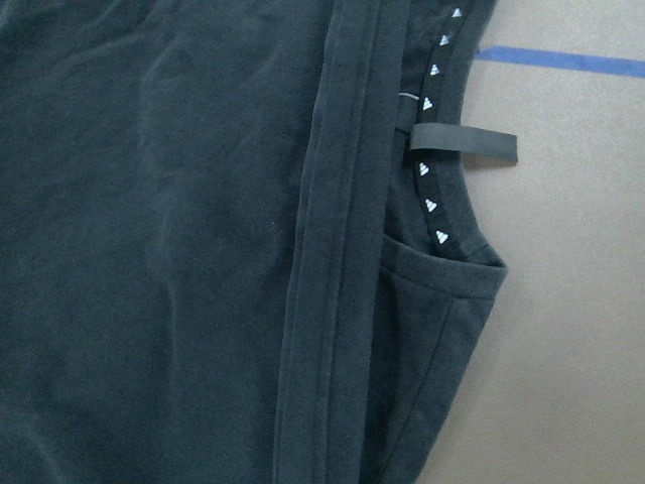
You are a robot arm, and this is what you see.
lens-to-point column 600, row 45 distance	25 cm
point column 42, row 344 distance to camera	25 cm
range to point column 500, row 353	21 cm
